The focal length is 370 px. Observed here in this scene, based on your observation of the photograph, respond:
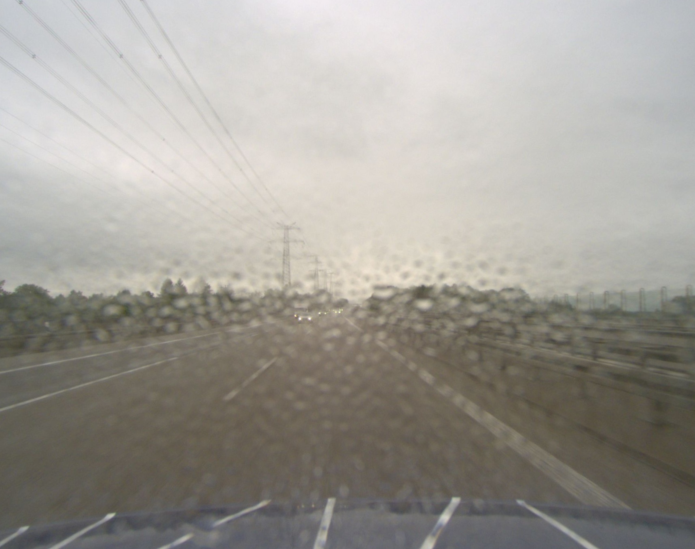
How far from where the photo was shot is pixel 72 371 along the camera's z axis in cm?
1050

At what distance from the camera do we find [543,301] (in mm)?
46003

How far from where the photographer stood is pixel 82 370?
10546 millimetres

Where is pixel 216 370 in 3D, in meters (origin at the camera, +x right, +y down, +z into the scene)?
(-3.80, 2.77, 10.23)

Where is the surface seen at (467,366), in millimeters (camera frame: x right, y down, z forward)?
(3135, 2424, 9608)

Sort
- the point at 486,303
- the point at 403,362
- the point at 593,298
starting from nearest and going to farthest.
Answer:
the point at 403,362
the point at 593,298
the point at 486,303

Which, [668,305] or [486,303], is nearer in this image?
[668,305]

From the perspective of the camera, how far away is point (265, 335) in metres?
25.0

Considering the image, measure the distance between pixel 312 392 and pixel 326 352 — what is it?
6697 mm

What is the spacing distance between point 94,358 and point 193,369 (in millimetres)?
6166

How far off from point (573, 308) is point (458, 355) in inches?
1394

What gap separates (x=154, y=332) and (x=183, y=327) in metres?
6.73

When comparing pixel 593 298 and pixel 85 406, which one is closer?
pixel 85 406

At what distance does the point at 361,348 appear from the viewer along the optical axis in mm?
15110

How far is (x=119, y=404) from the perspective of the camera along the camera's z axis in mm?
6535

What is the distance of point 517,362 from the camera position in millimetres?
6951

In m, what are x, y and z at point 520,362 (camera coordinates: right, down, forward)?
(3.19, 1.66, 6.86)

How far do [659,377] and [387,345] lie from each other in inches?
363

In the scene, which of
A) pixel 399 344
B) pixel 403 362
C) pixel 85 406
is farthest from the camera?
pixel 399 344

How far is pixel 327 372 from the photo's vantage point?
9.47m

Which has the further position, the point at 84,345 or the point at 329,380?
the point at 84,345

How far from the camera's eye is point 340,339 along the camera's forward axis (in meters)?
20.0

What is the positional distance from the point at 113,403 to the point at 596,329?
38.3 m
